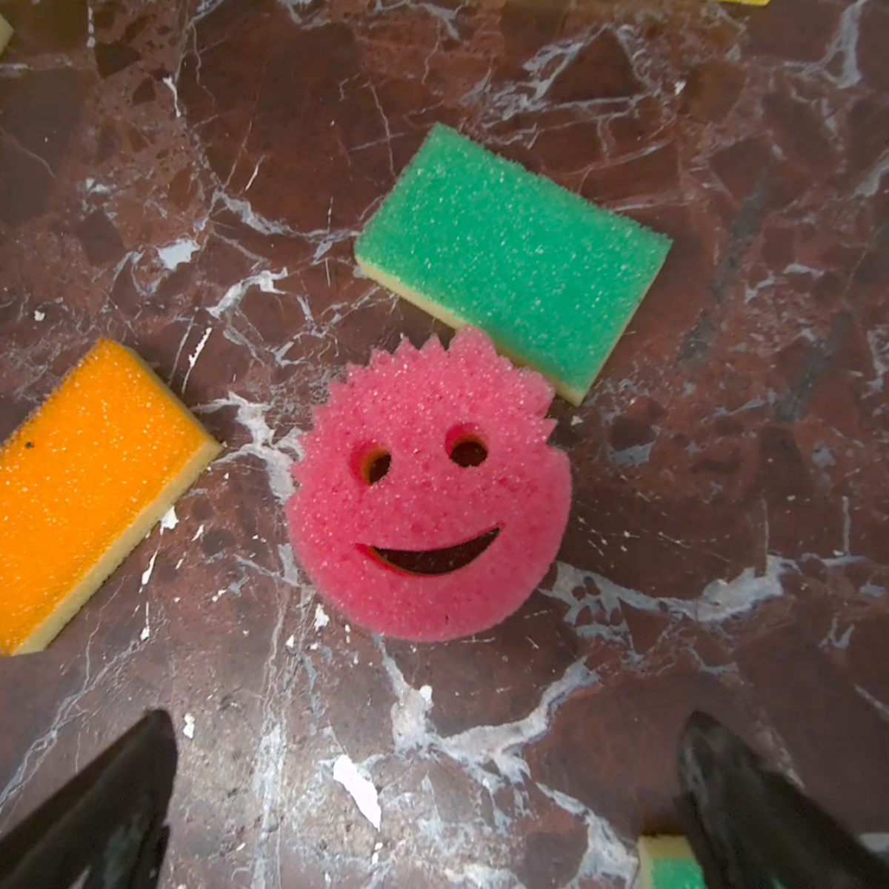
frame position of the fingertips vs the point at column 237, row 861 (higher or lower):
higher
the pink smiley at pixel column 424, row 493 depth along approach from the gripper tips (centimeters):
9.0
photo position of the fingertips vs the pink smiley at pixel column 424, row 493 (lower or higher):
lower
